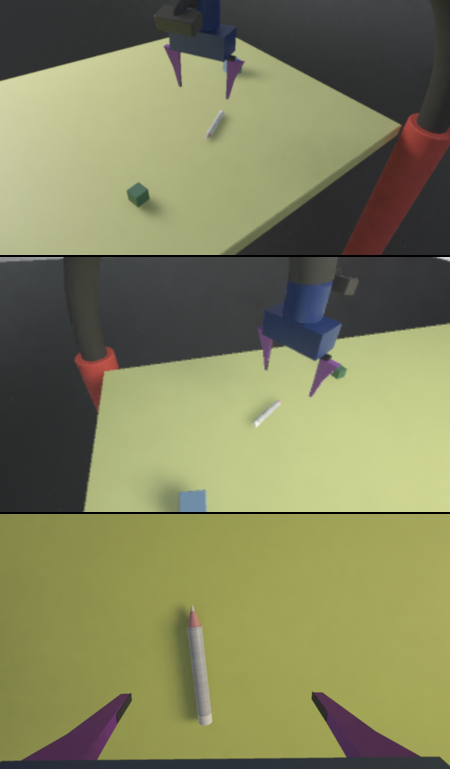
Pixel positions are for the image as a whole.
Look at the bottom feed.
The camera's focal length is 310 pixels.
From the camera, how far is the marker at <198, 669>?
9.3 inches
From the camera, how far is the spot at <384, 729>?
10.3 inches
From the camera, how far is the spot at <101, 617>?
9.3 inches
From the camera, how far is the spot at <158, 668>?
9.8 inches
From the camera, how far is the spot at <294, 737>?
10.4 inches
